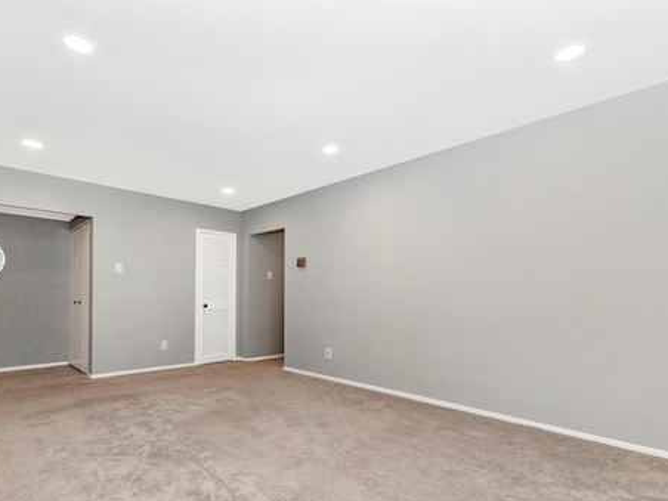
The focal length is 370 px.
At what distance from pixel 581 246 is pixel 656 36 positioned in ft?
4.50

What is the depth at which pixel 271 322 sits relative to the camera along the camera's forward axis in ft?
21.5

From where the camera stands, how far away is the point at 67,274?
220 inches

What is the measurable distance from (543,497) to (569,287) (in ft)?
5.53

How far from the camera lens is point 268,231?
6.04 meters

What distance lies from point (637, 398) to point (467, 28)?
2764 mm

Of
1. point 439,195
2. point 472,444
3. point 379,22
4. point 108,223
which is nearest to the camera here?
point 379,22

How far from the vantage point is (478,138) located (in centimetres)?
381

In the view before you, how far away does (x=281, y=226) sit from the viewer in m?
5.77

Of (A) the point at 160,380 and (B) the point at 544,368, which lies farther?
(A) the point at 160,380

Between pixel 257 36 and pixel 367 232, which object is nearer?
pixel 257 36

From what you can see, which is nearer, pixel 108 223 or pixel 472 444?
pixel 472 444

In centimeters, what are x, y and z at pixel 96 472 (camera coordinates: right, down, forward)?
(-153, 142, 209)

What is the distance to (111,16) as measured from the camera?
6.68ft

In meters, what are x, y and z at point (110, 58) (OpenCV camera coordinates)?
(-1.42, -1.19, 2.36)

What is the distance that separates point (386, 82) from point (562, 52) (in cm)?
105

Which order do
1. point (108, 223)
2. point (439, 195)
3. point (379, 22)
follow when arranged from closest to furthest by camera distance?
point (379, 22) < point (439, 195) < point (108, 223)

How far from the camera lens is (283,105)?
9.88 feet

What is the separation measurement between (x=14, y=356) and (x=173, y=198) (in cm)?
337

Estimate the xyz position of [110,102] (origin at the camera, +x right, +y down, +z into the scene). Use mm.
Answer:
(-1739, -1118, 2847)

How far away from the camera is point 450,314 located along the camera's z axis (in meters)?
3.81

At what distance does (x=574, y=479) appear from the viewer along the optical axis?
231 centimetres

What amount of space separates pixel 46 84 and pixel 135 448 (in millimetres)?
2695
